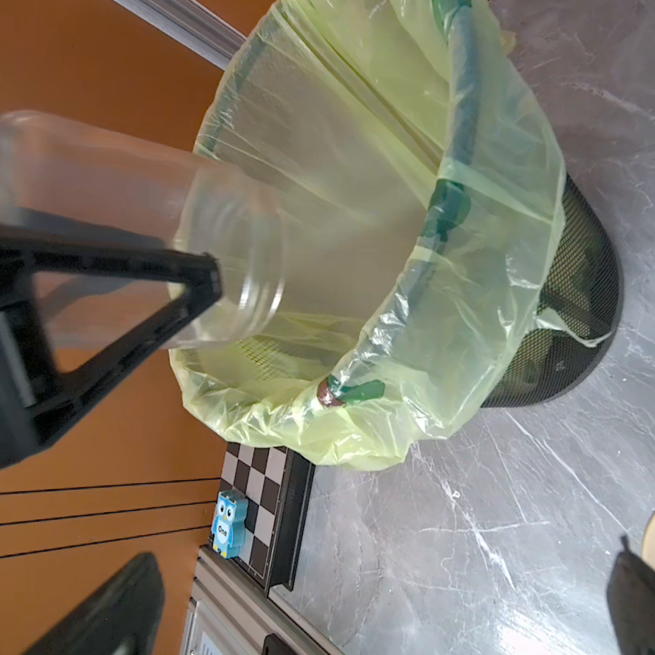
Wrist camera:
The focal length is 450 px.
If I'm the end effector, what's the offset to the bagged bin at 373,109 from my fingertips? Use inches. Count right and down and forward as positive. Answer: (-0.4, -2.8, +10.3)
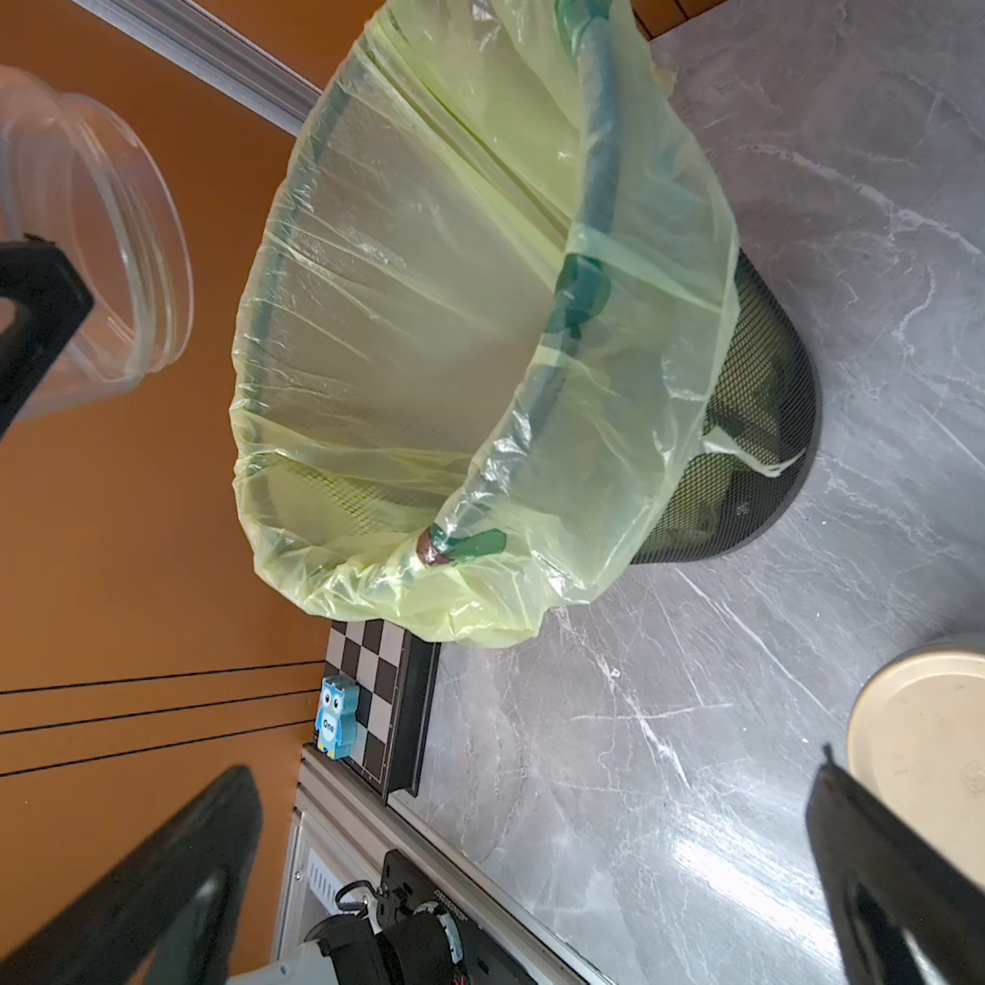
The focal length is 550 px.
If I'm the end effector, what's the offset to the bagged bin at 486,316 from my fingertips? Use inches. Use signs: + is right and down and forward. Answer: (-1.2, -0.8, +11.3)
